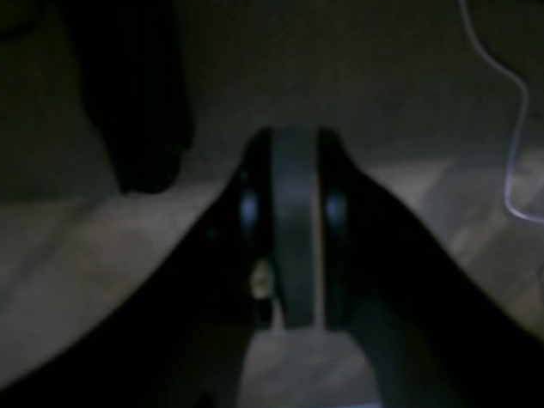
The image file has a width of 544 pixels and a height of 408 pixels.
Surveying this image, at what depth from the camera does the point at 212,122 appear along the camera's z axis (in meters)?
0.609

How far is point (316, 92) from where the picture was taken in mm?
599

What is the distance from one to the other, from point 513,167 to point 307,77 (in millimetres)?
347

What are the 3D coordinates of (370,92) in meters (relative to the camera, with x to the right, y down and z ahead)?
(0.130, -0.146, 0.606)

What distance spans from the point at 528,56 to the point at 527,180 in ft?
0.643

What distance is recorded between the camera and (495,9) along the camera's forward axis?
0.555 m

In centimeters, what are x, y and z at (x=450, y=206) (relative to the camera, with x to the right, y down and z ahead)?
(27.8, 0.4, 70.9)

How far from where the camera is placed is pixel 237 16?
54.2 cm

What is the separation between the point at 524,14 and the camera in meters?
0.558

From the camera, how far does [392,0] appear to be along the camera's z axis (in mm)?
545

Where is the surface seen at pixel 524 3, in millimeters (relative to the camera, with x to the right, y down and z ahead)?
(310, -245, 549)

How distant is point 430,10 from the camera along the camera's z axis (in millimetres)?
554

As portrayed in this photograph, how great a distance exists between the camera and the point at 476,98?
61.9cm

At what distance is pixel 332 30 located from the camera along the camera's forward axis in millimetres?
560

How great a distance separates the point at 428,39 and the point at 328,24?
12.9 cm

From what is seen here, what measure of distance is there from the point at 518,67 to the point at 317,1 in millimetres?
285
